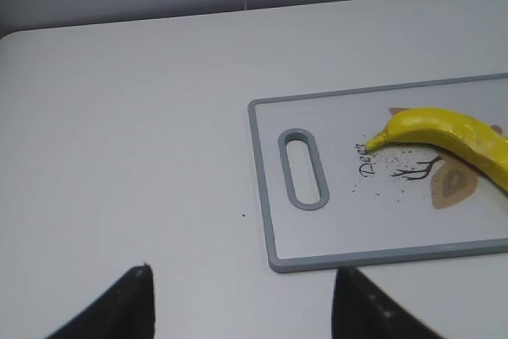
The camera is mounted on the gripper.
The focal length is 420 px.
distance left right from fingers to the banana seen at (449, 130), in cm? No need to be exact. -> Right 20 cm
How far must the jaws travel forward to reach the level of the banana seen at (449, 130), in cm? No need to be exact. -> 29 cm
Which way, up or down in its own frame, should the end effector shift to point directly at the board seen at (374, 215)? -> Down
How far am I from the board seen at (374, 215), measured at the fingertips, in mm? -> 283 mm
